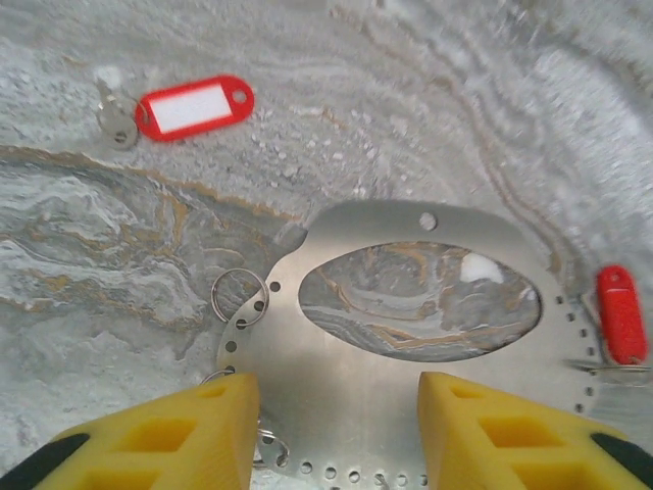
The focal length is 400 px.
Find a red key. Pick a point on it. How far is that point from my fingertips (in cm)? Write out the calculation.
Where the fingertips would meet: pixel (337, 396), depth ~ 9.3 cm
Red key: pixel (622, 322), depth ~ 19.1 cm
Ahead = object depth - fingertip depth = 19.1 - 9.3 = 9.8 cm
Right of the fingertips ~ 13.9 cm
Down from the fingertips ~ 0.2 cm
Straight-line distance = sqrt(ahead**2 + right**2 + down**2) = sqrt(9.8**2 + 13.9**2 + 0.2**2) = 17.0 cm
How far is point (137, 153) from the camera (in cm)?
16.0
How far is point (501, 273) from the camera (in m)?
0.19
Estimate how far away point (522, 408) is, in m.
0.07
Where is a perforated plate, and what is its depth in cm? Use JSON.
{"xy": [339, 400], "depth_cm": 16.1}
